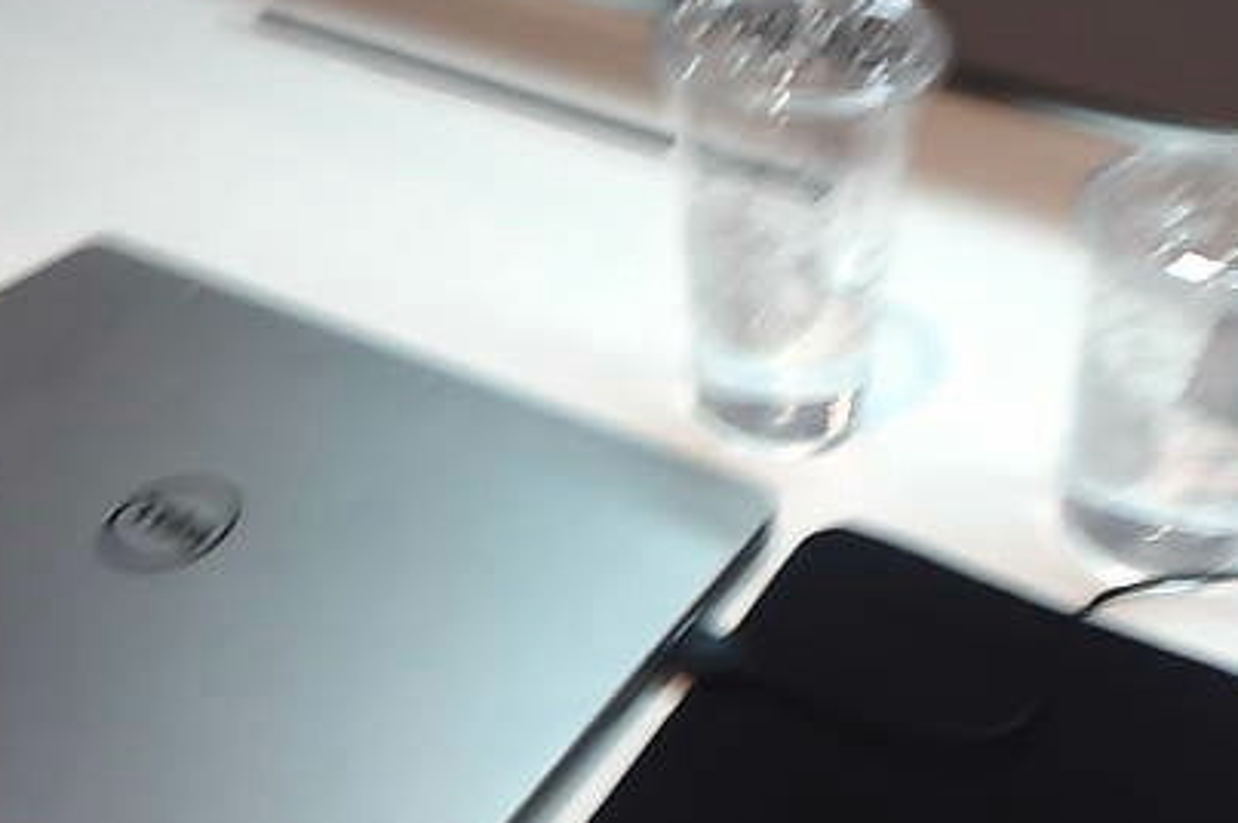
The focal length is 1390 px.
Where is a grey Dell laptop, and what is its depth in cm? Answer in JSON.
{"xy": [281, 606], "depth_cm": 42.4}
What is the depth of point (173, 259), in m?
0.606
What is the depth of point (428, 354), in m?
0.558
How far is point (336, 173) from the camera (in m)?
0.670
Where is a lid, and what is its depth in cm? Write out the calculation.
Position in the image: (812, 38)
Opposite edges: (658, 36), (947, 36)
Span in pixels = 947 - 658 = 289 px
Actual span ≈ 9.2 cm
Distance from the camera = focal length · actual span / span in pixels = 1390 · 9.2 / 289 = 44.2 cm
